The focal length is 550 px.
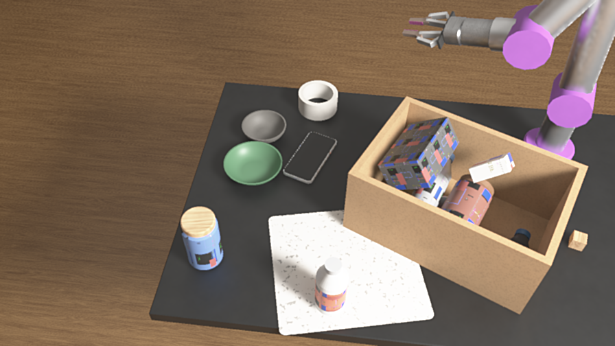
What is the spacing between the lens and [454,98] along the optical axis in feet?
9.333

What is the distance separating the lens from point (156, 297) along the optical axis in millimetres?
1048

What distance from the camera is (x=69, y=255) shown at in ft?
7.171

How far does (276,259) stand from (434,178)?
13.74 inches

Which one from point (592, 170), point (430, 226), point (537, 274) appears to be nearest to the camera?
point (537, 274)

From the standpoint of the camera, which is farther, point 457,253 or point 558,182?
point 558,182

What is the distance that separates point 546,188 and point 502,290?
0.250 meters

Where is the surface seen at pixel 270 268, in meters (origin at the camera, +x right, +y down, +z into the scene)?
(-0.074, 0.188, 1.095)

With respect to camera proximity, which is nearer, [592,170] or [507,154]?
[507,154]

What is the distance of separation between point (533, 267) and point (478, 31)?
0.479 metres

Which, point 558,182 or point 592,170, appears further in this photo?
point 592,170

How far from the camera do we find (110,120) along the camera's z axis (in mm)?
2700

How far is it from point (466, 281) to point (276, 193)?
439 millimetres

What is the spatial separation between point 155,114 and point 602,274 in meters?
2.168

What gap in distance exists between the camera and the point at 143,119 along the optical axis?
270.7 centimetres

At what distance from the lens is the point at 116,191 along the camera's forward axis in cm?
240.4

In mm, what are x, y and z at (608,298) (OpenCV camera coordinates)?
(578, 241, 1061)

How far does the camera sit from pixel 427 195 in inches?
43.06

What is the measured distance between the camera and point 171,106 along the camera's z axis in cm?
277.2

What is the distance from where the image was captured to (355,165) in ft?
3.441

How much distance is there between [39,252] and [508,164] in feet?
6.179

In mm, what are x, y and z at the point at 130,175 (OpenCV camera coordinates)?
(-790, 11, 2468)

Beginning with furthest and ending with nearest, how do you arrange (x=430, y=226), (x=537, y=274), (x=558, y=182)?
(x=558, y=182), (x=430, y=226), (x=537, y=274)
